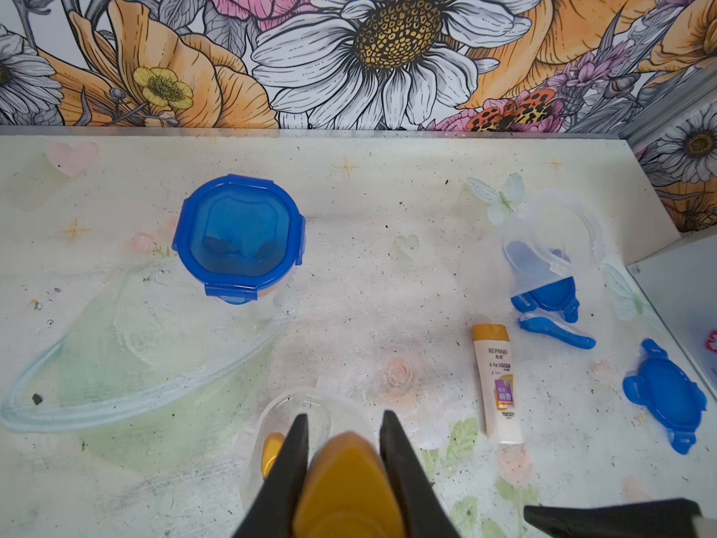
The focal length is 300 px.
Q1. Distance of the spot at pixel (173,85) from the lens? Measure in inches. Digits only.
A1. 14.0

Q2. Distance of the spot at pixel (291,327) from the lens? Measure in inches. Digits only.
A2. 13.3

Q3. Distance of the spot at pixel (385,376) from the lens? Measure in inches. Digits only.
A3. 13.5

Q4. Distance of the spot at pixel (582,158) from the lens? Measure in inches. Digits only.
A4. 22.0

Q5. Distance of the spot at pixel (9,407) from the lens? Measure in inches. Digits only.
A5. 10.1

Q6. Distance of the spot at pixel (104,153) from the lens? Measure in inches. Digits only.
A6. 13.8

